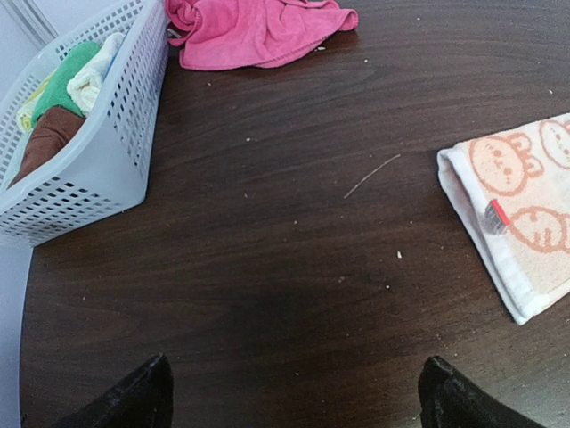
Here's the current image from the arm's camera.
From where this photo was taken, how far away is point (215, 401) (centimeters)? 16.0 centimeters
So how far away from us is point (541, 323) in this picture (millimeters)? 137 millimeters
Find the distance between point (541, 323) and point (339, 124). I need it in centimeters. 20.8 centimeters
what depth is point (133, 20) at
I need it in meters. 0.316 meters
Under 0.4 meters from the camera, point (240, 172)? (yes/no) yes
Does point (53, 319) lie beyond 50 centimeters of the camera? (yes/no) no
